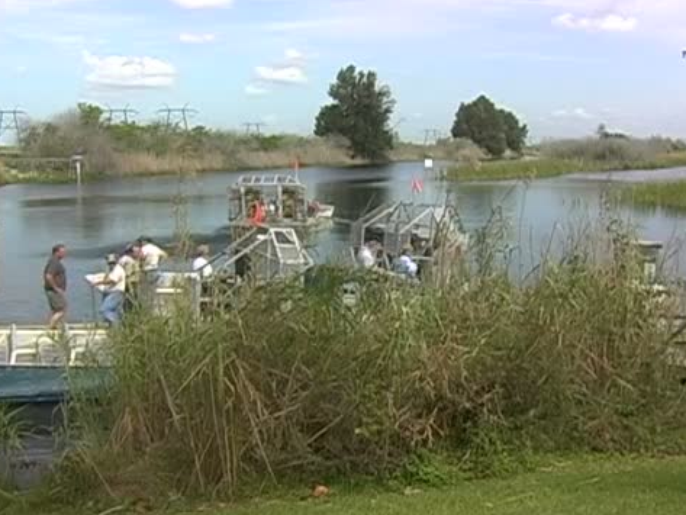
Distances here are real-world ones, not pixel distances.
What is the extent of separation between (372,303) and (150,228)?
35.7m

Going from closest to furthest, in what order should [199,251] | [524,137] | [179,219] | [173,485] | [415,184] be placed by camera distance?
[173,485], [179,219], [199,251], [415,184], [524,137]

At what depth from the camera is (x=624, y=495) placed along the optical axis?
24.6 feet

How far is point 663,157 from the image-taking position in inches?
3000

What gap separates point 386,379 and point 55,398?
3692 millimetres

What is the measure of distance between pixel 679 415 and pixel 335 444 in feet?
10.3

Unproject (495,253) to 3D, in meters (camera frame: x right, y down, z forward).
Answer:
(1.26, -0.04, 10.40)

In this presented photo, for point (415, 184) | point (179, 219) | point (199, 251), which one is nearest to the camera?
point (179, 219)

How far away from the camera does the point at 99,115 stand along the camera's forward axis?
57.3 meters

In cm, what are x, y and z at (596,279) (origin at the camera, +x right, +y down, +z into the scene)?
(209, 18, 1031)

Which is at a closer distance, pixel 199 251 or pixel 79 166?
pixel 199 251

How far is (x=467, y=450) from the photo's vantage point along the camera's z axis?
940cm

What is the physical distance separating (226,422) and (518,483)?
2061 mm

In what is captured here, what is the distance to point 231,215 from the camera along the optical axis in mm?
38937

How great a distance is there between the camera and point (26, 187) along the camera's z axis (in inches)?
2582

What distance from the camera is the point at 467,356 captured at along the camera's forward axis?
9.56 m

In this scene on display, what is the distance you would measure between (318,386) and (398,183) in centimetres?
5945

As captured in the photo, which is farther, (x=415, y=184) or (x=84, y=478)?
(x=415, y=184)

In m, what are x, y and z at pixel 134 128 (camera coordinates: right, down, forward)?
(-9.73, -6.01, 58.46)

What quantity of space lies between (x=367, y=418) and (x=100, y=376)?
6.66 ft

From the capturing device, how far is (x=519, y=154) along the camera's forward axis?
238 feet

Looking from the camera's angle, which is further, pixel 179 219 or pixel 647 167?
pixel 647 167

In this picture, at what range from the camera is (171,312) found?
30.7 feet
